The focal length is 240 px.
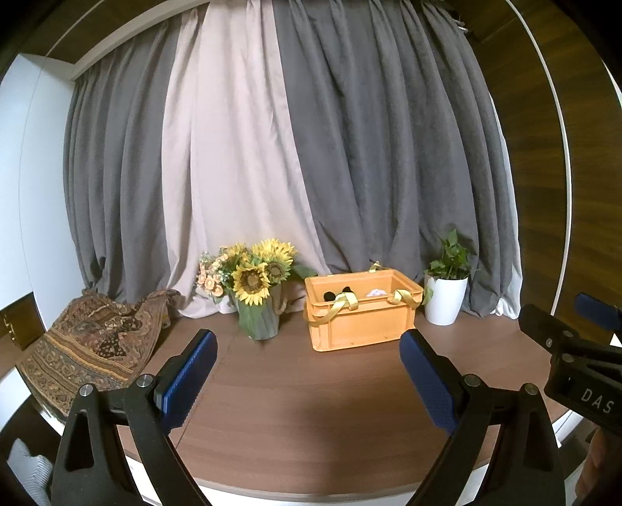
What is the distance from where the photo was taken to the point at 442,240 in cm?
60.1

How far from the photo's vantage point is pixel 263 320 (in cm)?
61.9

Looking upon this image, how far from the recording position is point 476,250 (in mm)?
630

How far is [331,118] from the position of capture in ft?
1.876

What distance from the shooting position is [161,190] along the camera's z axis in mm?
675

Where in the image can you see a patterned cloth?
[93, 343]

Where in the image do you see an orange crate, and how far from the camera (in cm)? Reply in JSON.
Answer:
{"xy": [362, 323], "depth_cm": 56.7}

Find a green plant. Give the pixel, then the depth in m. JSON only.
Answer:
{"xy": [445, 298], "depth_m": 0.589}

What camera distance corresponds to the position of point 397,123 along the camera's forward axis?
1.849ft

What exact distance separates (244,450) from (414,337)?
0.384 m

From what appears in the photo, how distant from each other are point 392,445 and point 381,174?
686mm

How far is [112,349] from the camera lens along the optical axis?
497 millimetres

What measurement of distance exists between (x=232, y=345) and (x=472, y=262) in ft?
2.592

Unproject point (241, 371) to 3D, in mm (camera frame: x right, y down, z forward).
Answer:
(-158, 254, 513)

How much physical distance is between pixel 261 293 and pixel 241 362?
19.1 centimetres

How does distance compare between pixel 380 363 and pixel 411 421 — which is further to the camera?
pixel 380 363

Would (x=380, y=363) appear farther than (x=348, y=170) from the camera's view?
No

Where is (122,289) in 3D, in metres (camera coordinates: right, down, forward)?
(-0.770, 0.104, 0.766)

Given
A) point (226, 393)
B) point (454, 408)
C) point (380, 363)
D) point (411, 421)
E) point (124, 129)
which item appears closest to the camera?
point (454, 408)

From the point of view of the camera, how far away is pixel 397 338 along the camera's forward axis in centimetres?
58.7
